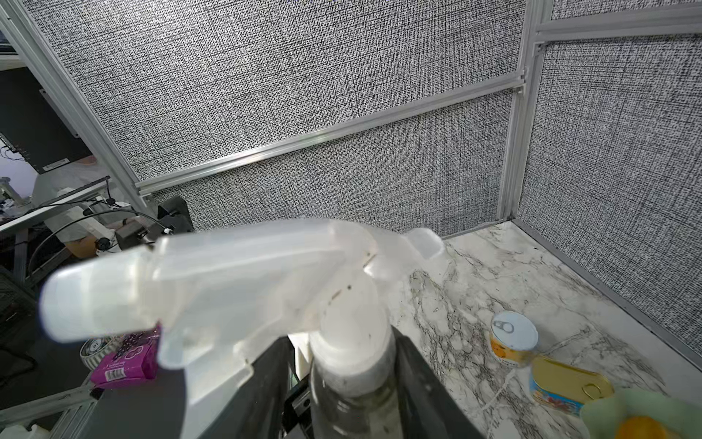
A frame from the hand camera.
Seen from the camera, the point at (410, 102) lies at a depth of 0.63 m.
Checking the point at (195, 58) against the flat yellow-lidded tin located at (566, 384), the farther from the camera turns out to be the point at (195, 58).
From the lens, the point at (54, 32) is about 0.48 m away.
Measured from the camera, the round tin can located at (514, 338) is 0.45 m away.
The point at (549, 224) lies at roughly 0.67 m from the camera.
The photo places the point at (610, 172) at a depth of 0.50 m.
Comparing how far the point at (173, 96) and the point at (627, 64) are from the camera, the nearer is the point at (627, 64).
